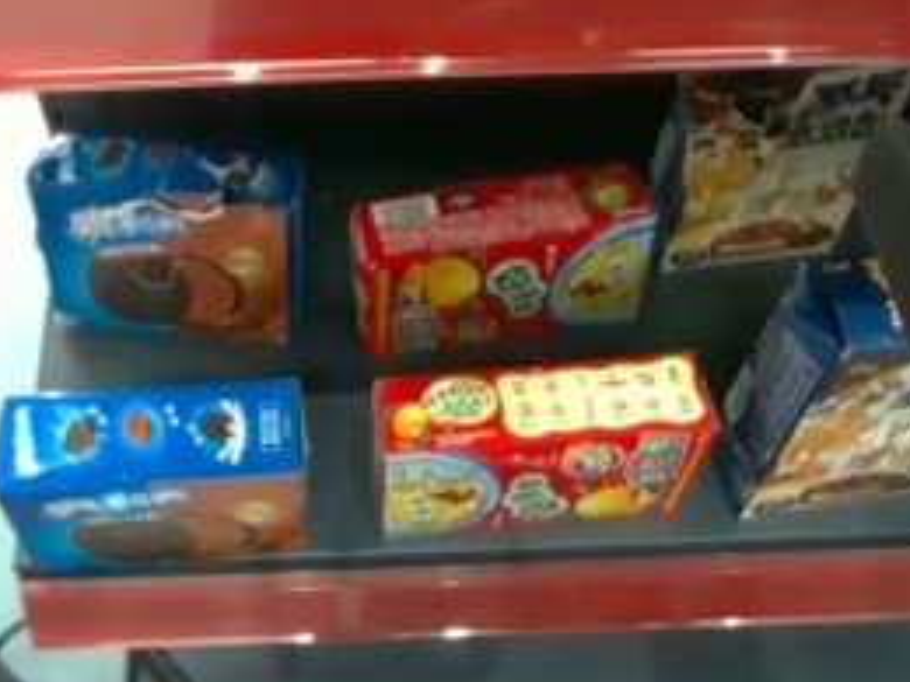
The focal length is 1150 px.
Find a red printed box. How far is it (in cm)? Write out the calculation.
Location: (502, 257)
Endpoints: (354, 278), (649, 240)
Size in pixels = √((649 − 354)² + (278 − 240)²) = 297 px
Actual size ≈ 15.2 cm
Depth = focal length × actual size ÷ size in pixels = 1150 × 15.2 ÷ 297 = 58.9 cm
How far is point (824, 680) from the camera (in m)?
0.90
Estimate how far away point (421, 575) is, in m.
0.56
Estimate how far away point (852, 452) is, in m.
0.53
